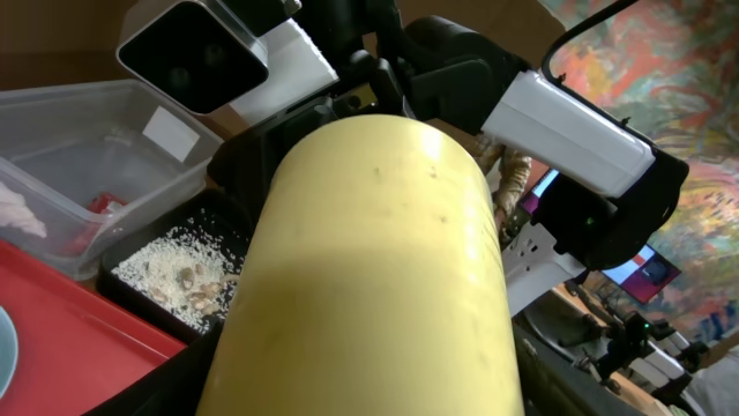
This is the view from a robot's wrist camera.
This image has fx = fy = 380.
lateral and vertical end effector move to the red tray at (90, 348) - Left: 27 centimetres / down: 21 centimetres
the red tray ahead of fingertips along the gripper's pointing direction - 19 centimetres
